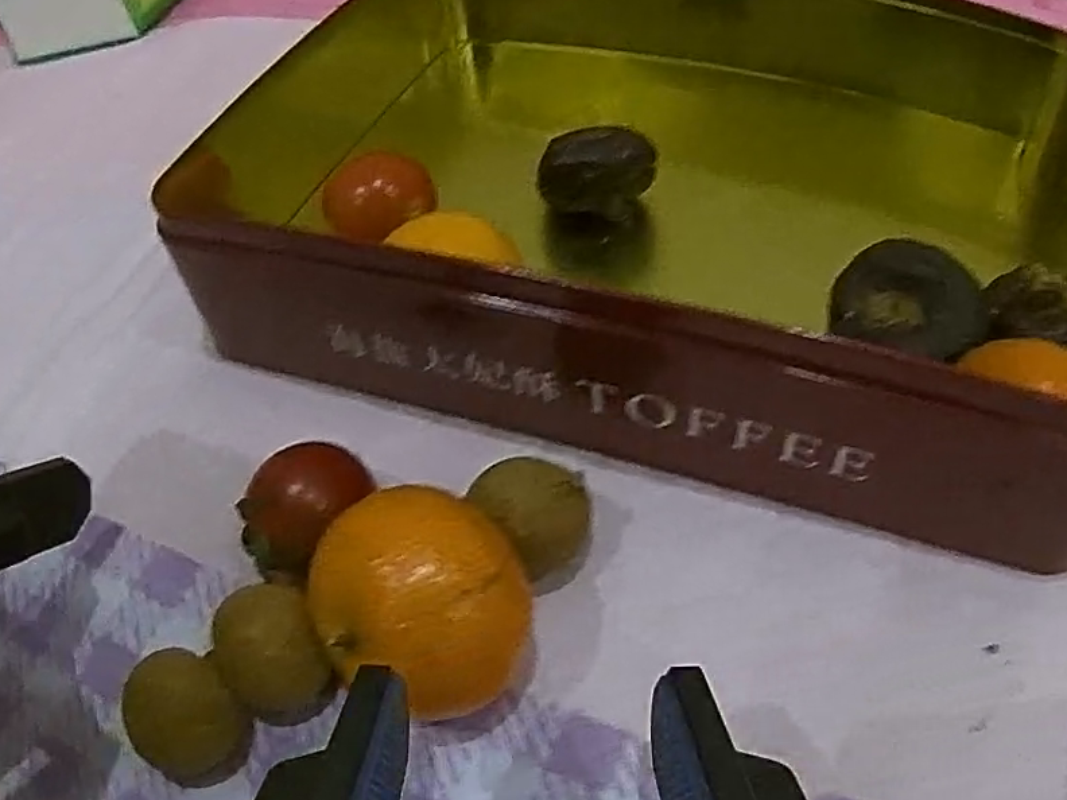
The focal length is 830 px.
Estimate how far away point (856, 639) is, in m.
0.15
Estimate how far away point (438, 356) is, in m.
0.18
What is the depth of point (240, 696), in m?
0.14
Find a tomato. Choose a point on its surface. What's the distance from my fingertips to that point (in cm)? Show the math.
Where the fingertips would meet: at (533, 704), depth ≈ 12.9 cm
Tomato: at (297, 494), depth ≈ 15.8 cm
Ahead = object depth − fingertip depth = 15.8 − 12.9 = 2.9 cm
Right of the fingertips ≈ -4.6 cm
Down from the fingertips ≈ -3.3 cm
Total distance = √(ahead² + right² + down²) = √(2.9² + (-4.6)² + (-3.3)²) = 6.4 cm
